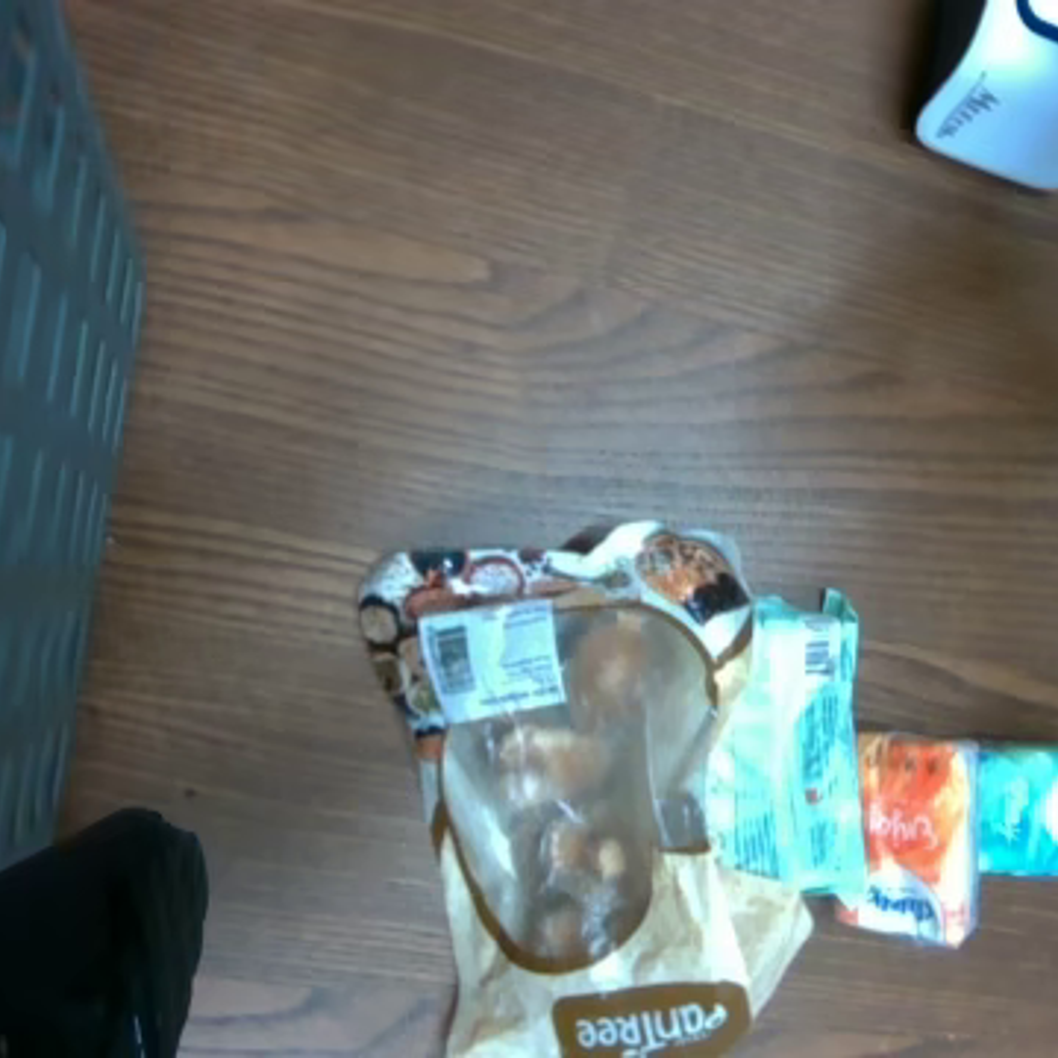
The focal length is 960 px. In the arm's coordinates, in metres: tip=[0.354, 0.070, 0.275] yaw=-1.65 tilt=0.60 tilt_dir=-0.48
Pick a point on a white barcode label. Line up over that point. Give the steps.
White barcode label: at (495, 665)
Going straight down, the gripper lands at: (454, 689)
Offset right in the image ≈ 0.013 m
Offset up in the image ≈ 0.008 m
Image right, in the arm's axes = (cos(yaw), sin(yaw)) = (cos(-1.65), sin(-1.65)) = (-0.079, -0.997)
Image up, in the arm's axes = (-sin(yaw), cos(yaw)) = (0.997, -0.079)
Move = offset right × image right + offset up × image up = 0.013 × (-0.079, -0.997) + 0.008 × (0.997, -0.079) = (0.007, -0.014) m
New position = tip + move = (0.354, 0.070) + (0.007, -0.014) = (0.361, 0.056) m
Length of the move = √(0.007² + (-0.014)²) = 0.016 m
Already lined up (within 0.02 m)? 0.016 < 0.02, so yes
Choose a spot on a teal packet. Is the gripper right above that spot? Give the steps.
Teal packet: at (1041, 794)
Going straight down, the gripper lands at: (454, 689)
Offset right in the image ≈ 0.244 m
Offset up in the image ≈ -0.048 m
Image right, in the arm's axes = (cos(yaw), sin(yaw)) = (cos(-1.65), sin(-1.65)) = (-0.079, -0.997)
Image up, in the arm's axes = (-sin(yaw), cos(yaw)) = (0.997, -0.079)
Move = offset right × image right + offset up × image up = 0.244 × (-0.079, -0.997) + (-0.048) × (0.997, -0.079) = (-0.067, -0.239) m
New position = tip + move = (0.354, 0.070) + (-0.067, -0.239) = (0.287, -0.169) m
Length of the move = √((-0.067)² + (-0.239)²) = 0.248 m
Lined up (within 0.02 m)? 0.248 ≥ 0.02, so no
